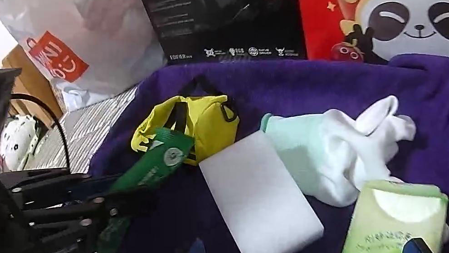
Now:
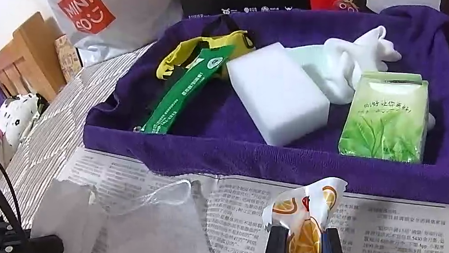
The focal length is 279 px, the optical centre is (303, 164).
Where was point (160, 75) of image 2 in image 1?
[135, 149]
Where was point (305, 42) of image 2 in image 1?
[299, 109]
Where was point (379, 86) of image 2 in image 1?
[386, 200]
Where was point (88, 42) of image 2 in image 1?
[67, 87]
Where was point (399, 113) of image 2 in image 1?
hidden
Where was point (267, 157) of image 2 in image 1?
out of view
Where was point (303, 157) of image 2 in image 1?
out of view
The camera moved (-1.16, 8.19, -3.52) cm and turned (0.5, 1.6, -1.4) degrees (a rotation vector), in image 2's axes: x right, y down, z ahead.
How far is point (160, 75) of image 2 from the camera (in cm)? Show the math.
Same point in image 1: (135, 149)
Lens distortion: too large to triangulate
Estimated depth ≈ 27.0 cm
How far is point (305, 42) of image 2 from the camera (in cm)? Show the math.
Same point in image 1: (299, 109)
Lens distortion: too large to triangulate
Estimated depth ≈ 28.9 cm
